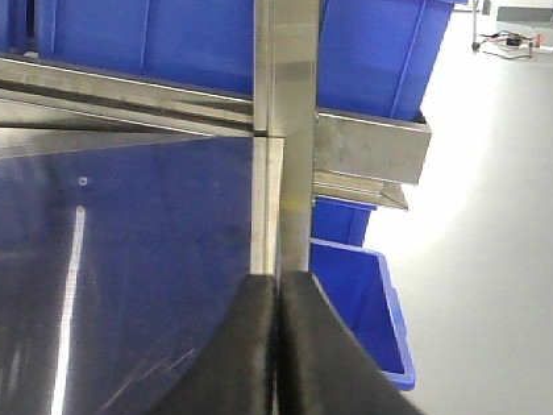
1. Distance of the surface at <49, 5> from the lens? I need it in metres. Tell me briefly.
0.71 m, roughly.
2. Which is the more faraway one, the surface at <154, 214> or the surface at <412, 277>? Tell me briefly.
Looks like the surface at <412, 277>.
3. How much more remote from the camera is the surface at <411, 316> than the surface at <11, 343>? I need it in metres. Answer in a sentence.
My estimate is 1.37 m.
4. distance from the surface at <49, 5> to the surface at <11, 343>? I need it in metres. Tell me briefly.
Somewhere around 0.46 m.
